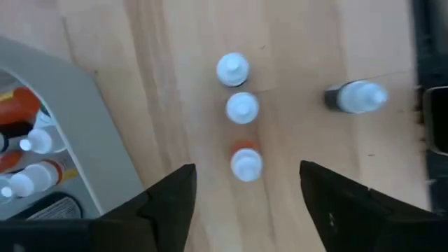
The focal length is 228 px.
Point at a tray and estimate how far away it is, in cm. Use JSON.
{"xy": [91, 133], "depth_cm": 13.0}
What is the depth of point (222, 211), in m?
0.168
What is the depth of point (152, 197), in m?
0.070
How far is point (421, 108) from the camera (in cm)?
15.0
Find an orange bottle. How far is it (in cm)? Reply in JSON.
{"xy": [245, 162], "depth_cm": 12.2}
